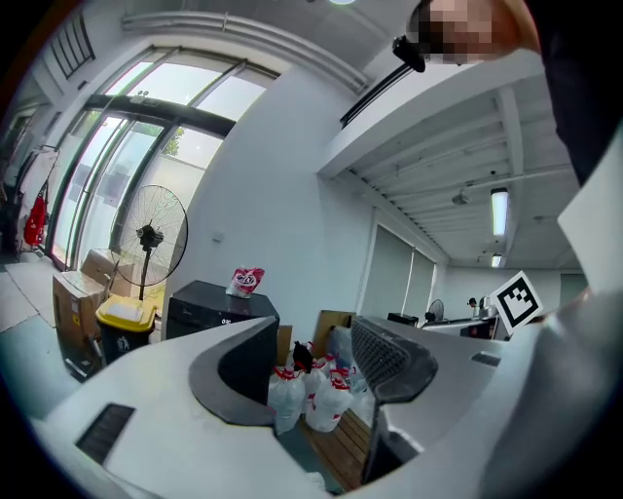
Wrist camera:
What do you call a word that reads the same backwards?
A palindrome
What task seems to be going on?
Possibly picking up white and red bags
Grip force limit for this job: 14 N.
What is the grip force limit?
14 N
What is the distance between the camera and the dark box at (209, 311)?
1.9 ft.
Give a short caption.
Gripper view of bags in a bright workshop
How far off is point (218, 151) from whoever took this picture?
4.1 ft.
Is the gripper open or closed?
Open
